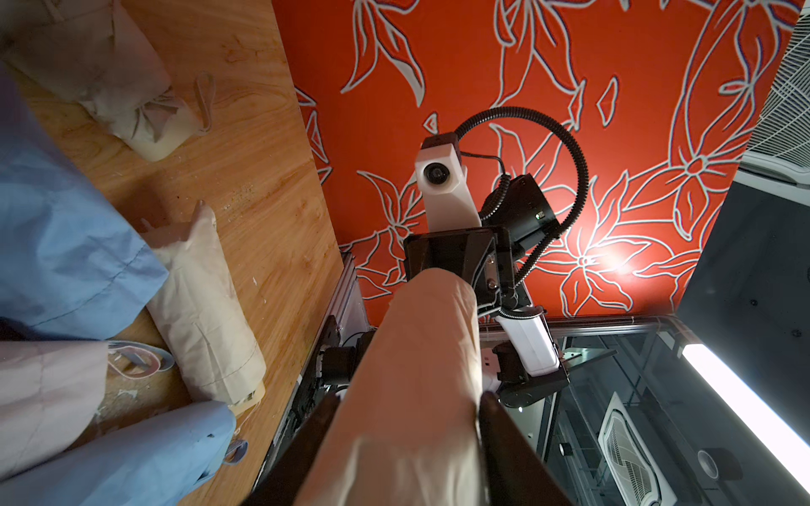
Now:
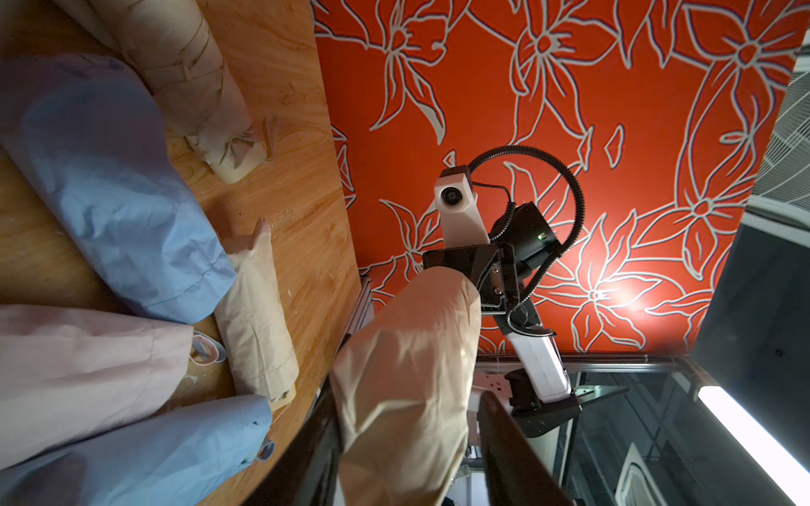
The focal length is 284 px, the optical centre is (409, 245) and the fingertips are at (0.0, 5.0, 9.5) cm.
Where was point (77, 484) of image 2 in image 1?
out of view
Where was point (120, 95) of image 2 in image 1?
out of view
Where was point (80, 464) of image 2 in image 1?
out of view
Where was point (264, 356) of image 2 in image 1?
[218, 359]
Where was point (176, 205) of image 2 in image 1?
[50, 194]
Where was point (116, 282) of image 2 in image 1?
out of view
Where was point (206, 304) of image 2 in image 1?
[123, 313]
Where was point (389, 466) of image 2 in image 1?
out of view
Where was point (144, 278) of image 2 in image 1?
[18, 292]
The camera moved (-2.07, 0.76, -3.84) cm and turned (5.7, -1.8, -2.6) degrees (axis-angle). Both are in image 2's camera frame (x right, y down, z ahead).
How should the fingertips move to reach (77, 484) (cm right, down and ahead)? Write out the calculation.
Match in image 1: out of view, so can't triangulate
Estimated depth ≈ 13.9 cm
Right of the camera ≈ -16.3 cm
Down from the camera ≈ 11.0 cm
From the fingertips = (right, down, depth) - fingertips = (-16.3, 11.0, 13.9) - (0.0, 5.0, 9.5) = (-16.3, 6.0, 4.4) cm
Would the fingertips close on that exact spot? no
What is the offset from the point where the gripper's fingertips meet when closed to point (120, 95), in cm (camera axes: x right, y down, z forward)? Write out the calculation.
Match in image 1: out of view, so can't triangulate
Estimated depth ≈ 15.8 cm
Right of the camera ≈ -16.2 cm
Down from the camera ≈ -7.8 cm
From the fingertips = (right, down, depth) - fingertips = (-16.2, -7.8, 15.8) - (0.0, 5.0, 9.5) = (-16.2, -12.8, 6.3) cm
Would the fingertips close on that exact spot? no
